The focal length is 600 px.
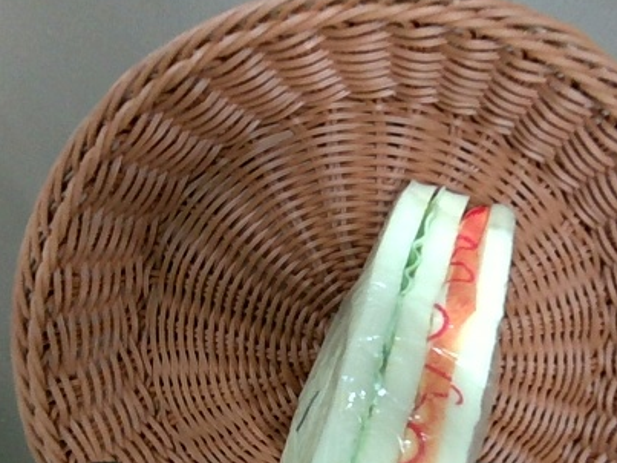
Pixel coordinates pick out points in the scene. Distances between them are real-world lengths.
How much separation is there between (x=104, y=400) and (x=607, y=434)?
0.755 feet

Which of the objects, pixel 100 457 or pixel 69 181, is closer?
pixel 69 181

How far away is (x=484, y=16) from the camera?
0.693ft

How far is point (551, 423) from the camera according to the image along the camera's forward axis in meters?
0.267

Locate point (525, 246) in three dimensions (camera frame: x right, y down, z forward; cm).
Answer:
(9.8, 0.7, 26.2)

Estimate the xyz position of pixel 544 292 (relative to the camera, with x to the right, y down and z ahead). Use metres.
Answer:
(0.107, 0.027, 0.262)

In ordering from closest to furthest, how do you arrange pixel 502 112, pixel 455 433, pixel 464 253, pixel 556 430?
pixel 455 433 < pixel 464 253 < pixel 502 112 < pixel 556 430

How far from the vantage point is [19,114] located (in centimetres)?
28.8

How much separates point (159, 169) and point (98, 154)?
3.2 cm

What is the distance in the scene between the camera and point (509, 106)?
0.241 m

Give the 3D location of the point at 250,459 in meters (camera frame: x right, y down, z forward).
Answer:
(-0.029, 0.111, 0.285)

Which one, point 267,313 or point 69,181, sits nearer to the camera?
point 69,181

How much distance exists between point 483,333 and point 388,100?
0.367 ft

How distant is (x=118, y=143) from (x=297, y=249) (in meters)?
0.088

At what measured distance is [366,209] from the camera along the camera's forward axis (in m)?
0.268

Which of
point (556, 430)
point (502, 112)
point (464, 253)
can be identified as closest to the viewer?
point (464, 253)

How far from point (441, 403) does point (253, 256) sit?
119 millimetres

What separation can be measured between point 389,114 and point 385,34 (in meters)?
0.042

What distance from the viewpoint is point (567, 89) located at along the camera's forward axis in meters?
0.217

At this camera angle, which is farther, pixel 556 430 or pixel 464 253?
pixel 556 430

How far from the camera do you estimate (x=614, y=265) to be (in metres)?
0.253

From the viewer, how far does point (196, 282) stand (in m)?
0.279

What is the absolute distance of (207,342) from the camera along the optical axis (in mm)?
282
